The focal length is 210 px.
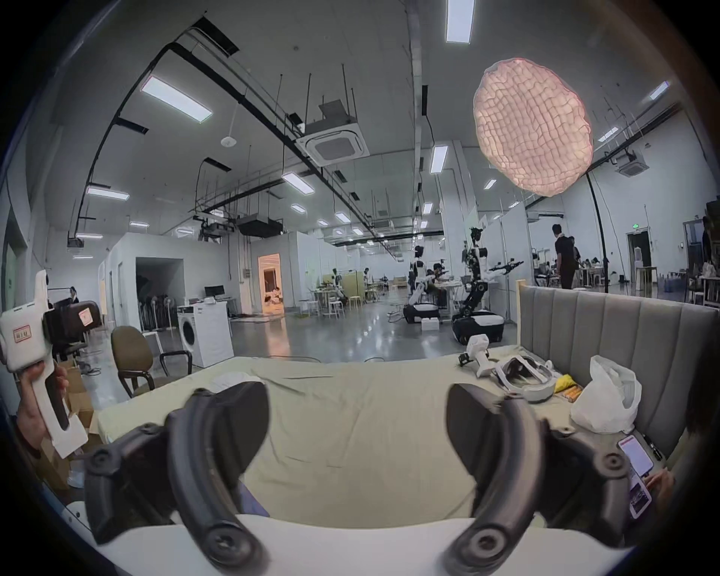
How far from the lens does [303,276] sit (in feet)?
24.363

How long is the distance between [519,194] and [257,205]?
10838 millimetres

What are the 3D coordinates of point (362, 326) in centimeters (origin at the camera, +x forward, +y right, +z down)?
(455.1, 5.8, 83.0)

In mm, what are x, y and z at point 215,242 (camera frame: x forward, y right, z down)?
(7004, -5679, -1818)

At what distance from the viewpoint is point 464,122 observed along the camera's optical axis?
14.262ft

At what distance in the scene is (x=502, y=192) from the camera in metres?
7.110

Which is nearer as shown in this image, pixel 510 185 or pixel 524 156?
pixel 524 156

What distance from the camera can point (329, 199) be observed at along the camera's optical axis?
25.821 feet

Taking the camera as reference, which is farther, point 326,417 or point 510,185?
point 510,185

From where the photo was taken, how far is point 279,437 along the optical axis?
0.543 metres

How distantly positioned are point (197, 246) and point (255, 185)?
10.333 feet

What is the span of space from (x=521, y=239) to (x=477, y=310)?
1304 mm

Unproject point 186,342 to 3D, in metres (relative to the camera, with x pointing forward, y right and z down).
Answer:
(2.316, -2.465, 0.766)

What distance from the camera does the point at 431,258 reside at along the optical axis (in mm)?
7755

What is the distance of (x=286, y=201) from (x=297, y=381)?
8.434 meters

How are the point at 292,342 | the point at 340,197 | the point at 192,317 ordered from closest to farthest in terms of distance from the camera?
the point at 192,317 → the point at 292,342 → the point at 340,197

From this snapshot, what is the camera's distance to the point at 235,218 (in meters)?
6.931

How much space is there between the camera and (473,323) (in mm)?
2449

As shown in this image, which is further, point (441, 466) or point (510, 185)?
point (510, 185)

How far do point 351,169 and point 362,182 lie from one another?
0.892 m

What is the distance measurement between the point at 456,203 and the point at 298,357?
5.990 metres

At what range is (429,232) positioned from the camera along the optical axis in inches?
298.76

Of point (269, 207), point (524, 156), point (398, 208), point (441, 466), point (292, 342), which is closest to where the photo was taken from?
point (441, 466)
